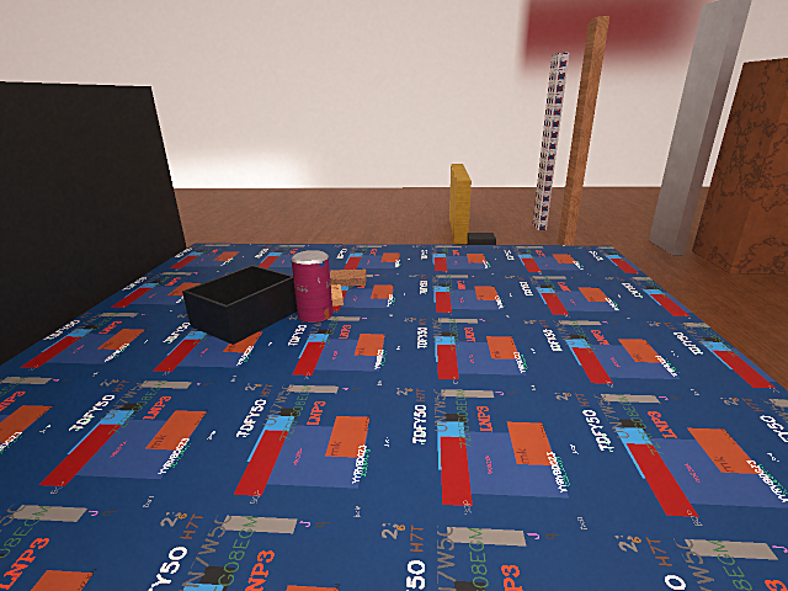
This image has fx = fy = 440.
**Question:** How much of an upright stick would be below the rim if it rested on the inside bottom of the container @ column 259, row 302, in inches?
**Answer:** 2.6

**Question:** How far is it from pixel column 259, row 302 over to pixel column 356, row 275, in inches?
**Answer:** 10.3

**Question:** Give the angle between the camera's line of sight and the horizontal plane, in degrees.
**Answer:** 24

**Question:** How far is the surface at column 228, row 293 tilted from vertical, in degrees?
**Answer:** 0

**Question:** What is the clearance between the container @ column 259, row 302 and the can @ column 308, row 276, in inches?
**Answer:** 0.5

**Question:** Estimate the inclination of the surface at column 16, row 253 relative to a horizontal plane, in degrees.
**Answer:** 90

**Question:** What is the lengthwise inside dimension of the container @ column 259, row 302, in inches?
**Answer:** 5.8

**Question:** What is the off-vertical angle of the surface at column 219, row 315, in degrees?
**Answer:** 0

